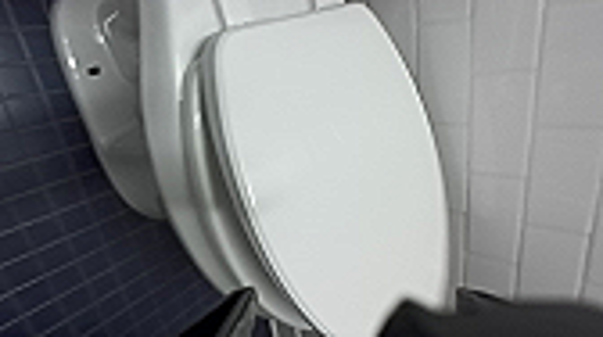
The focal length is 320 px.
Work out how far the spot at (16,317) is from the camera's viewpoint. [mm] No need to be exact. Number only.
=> 550
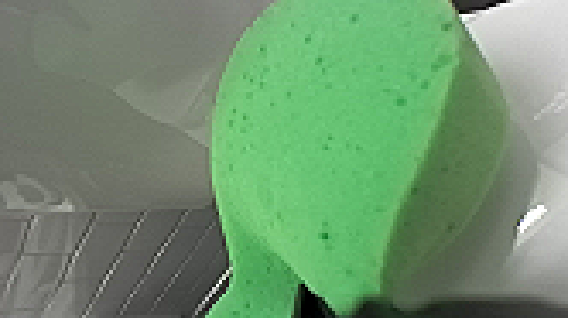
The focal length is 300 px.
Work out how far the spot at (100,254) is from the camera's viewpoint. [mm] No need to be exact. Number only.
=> 567
